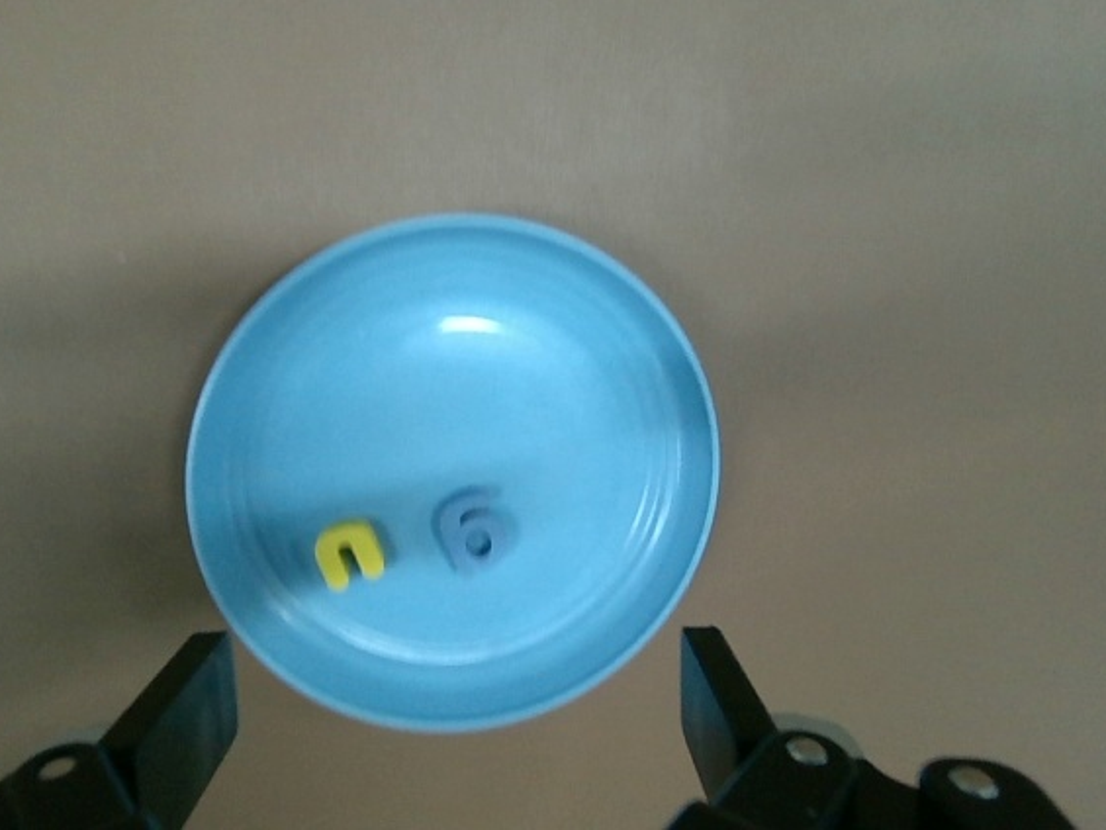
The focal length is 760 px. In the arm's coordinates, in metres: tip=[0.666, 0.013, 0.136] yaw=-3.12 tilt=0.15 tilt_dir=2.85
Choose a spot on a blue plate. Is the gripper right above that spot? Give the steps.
Blue plate: at (459, 408)
Spot straight below the gripper: (426, 461)
Offset right in the image ≈ 0.013 m
Offset up in the image ≈ 0.021 m
Image right, in the arm's axes = (cos(yaw), sin(yaw)) = (cos(-3.12), sin(-3.12)) = (-1.000, -0.022)
Image up, in the arm's axes = (-sin(yaw), cos(yaw)) = (0.022, -1.000)
Move = offset right × image right + offset up × image up = 0.013 × (-1.000, -0.022) + 0.021 × (0.022, -1.000) = (-0.013, -0.021) m
Goal = tip + move = (0.666, 0.013) + (-0.013, -0.021) = (0.653, -0.008) m
Distance to move = √((-0.013)² + (-0.021)²) = 0.025 m
Lined up (within 0.02 m)? 0.025 ≥ 0.02, so no
